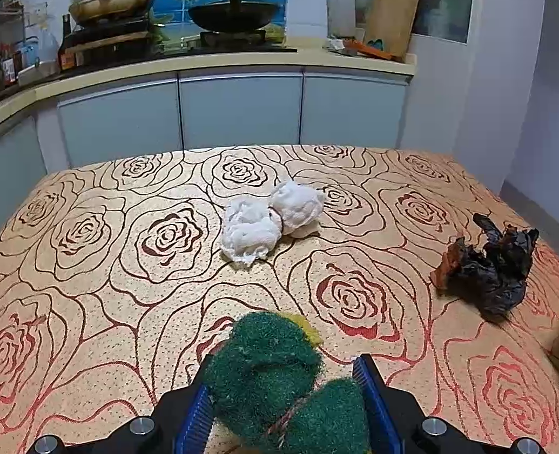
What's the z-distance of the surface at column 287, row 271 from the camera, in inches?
Roughly 9.9 in
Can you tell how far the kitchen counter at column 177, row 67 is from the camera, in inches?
Roughly 32.6 in
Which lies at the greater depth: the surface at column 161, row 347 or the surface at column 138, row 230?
The surface at column 138, row 230
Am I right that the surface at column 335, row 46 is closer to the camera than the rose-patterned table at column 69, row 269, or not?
No
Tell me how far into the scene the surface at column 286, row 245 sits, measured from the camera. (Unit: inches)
Roughly 10.9 in
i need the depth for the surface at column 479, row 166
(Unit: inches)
Roughly 37.4 in
